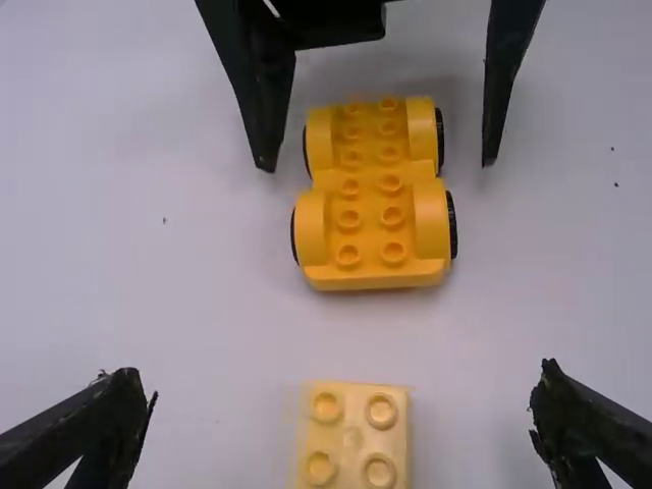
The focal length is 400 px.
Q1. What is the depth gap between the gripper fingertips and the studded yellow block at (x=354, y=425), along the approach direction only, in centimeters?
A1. 1.0

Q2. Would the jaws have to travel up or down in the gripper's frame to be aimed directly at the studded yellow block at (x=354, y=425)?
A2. down

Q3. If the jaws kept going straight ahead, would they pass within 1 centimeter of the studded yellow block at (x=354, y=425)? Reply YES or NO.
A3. NO.

